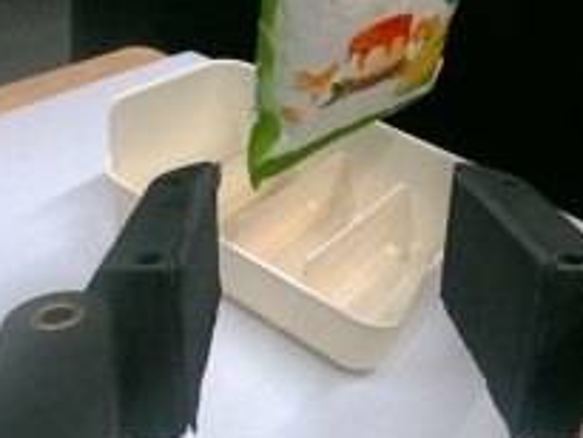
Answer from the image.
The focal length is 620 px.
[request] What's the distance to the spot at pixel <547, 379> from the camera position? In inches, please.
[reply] roughly 3.3in
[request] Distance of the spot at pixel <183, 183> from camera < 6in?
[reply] yes
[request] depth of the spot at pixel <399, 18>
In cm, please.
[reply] roughly 27.9cm
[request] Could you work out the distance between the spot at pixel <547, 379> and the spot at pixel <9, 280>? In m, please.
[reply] roughly 0.368m
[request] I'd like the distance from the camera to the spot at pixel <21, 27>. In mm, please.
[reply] roughly 2348mm
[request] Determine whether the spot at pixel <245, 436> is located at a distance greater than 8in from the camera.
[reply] yes
